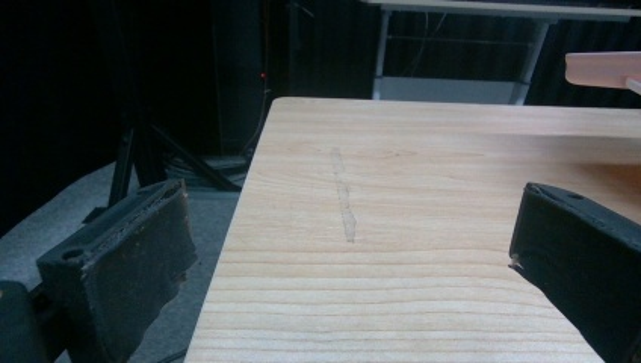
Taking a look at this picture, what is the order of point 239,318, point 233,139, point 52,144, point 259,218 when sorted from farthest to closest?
1. point 233,139
2. point 52,144
3. point 259,218
4. point 239,318

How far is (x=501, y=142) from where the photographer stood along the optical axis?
14.29 inches

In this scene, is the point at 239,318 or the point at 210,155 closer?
the point at 239,318

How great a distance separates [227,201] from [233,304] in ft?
3.586

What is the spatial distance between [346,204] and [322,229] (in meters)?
0.035

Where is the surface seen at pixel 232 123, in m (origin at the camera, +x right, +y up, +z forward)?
(-0.382, 0.252, 1.412)

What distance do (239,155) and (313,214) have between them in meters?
1.299

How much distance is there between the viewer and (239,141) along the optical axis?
1.450 meters

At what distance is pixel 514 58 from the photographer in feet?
4.389

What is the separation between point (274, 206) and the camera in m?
0.242

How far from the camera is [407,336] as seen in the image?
0.155 metres

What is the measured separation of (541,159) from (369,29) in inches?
43.42

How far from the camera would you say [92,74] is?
108.7 centimetres

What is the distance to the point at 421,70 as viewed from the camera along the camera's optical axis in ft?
4.432

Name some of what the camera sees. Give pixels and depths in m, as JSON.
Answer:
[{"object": "faint scratch", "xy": [343, 201], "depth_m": 0.251}]

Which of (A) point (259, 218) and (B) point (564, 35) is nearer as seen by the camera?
(A) point (259, 218)

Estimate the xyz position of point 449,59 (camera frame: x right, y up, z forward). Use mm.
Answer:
(527, 499, 1334)

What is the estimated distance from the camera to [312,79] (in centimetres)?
135.4
